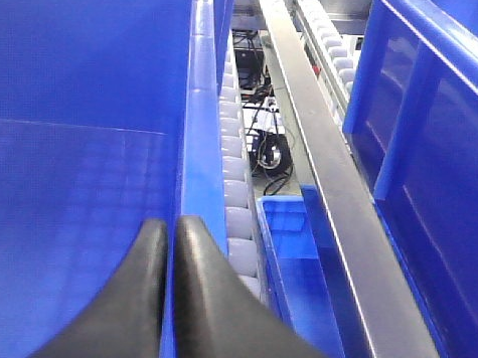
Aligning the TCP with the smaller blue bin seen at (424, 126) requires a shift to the right.
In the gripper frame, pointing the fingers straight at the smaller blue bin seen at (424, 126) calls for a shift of 177 millimetres right and 55 millimetres down.
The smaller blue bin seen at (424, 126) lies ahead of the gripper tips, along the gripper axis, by 218 millimetres.
